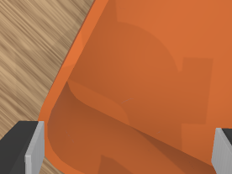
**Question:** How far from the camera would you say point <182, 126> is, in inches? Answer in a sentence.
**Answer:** Point <182, 126> appears at a camera distance of 8.9 inches.

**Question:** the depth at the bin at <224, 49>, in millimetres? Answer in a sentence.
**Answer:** The bin at <224, 49> is at a depth of 212 millimetres.

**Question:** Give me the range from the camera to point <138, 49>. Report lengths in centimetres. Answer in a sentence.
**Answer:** Point <138, 49> sits 21.1 centimetres from the camera.

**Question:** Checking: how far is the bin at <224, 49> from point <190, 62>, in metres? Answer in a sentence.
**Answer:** Between the bin at <224, 49> and point <190, 62>, the distance is 0.020 metres.

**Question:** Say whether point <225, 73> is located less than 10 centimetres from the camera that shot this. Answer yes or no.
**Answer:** no

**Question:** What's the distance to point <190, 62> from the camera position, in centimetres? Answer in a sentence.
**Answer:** The z-distance from the camera to point <190, 62> is 21.4 centimetres.

